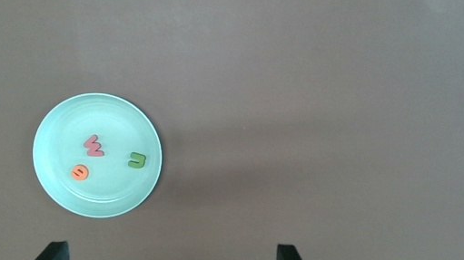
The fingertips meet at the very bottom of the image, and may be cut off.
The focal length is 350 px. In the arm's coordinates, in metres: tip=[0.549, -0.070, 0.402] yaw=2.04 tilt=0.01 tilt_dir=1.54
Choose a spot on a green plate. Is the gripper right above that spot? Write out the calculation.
Green plate: at (66, 137)
Going straight down, the gripper lands at: (187, 130)
Offset right in the image: about -0.191 m
Offset up in the image: about -0.007 m
Image right, in the arm's axes = (cos(yaw), sin(yaw)) = (cos(2.04), sin(2.04)) = (-0.452, 0.892)
Image up, in the arm's axes = (-sin(yaw), cos(yaw)) = (-0.892, -0.452)
Move = offset right * image right + offset up * image up = -0.191 * (-0.452, 0.892) + (-0.007) * (-0.892, -0.452) = (0.093, -0.167) m
New position = tip + move = (0.549, -0.070) + (0.093, -0.167) = (0.642, -0.237) m
Length of the move = sqrt(0.093^2 + (-0.167)^2) = 0.191 m
Lined up (within 0.02 m)? 0.191 >= 0.02, so no
